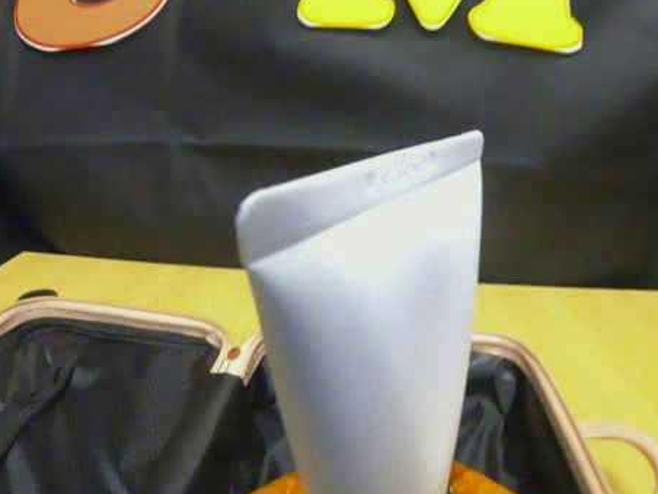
Does the white squeeze tube at (367, 350) or the open suitcase at (41, 451) sit farther from the camera?
open suitcase
Does pixel (22, 181) or pixel (468, 395) sit farther from the camera?
pixel (22, 181)
Does pixel (176, 178) or pixel (427, 228) sit farther from the camera?
pixel (176, 178)
Does pixel (425, 456) or pixel (147, 321) sit farther from the camera?
pixel (147, 321)
I want to know how far pixel (274, 283) is from the camera. Use centimetres. Leave out the unit.
6.1
